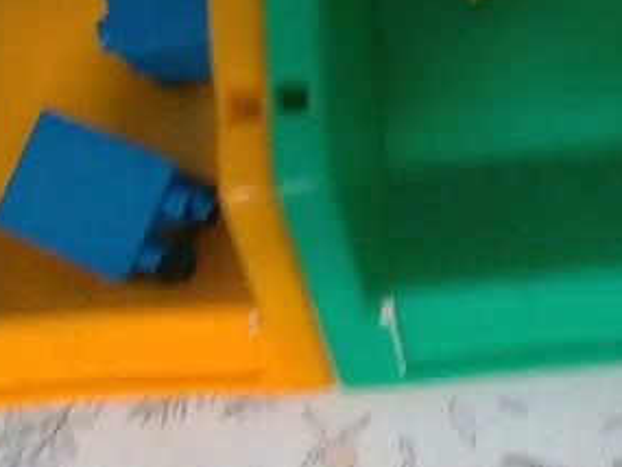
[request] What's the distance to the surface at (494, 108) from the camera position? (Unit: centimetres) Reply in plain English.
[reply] The estimated depth of the surface at (494, 108) from the camera is 22.5cm.
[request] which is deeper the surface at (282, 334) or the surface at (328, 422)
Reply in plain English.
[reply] Measured from the camera, the farther of the surface at (282, 334) and the surface at (328, 422) is the surface at (328, 422).
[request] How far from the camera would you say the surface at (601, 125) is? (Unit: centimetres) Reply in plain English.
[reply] Seen from the camera, the surface at (601, 125) lies at a depth of 21.8cm.
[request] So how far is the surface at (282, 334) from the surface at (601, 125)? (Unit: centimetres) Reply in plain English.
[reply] A string stretched from the surface at (282, 334) to the surface at (601, 125) would measure 10.1cm.
